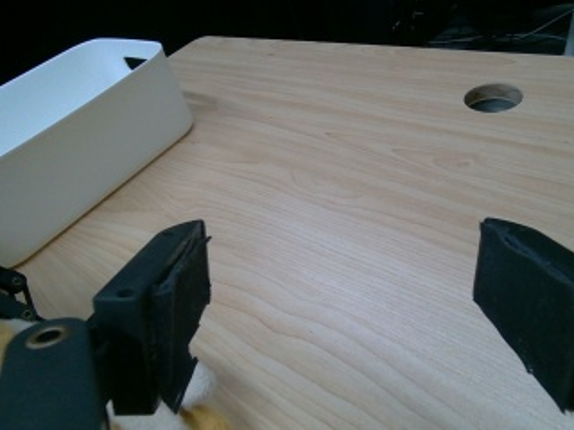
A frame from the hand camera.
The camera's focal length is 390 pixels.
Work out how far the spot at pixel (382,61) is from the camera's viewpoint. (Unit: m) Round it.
roughly 0.46 metres
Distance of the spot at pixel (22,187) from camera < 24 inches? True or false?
true
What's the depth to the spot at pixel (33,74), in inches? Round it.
roughly 19 inches
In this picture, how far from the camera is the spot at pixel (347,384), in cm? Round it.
roughly 21 centimetres
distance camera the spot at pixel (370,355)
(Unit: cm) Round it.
roughly 22 centimetres
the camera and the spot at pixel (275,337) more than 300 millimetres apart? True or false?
false
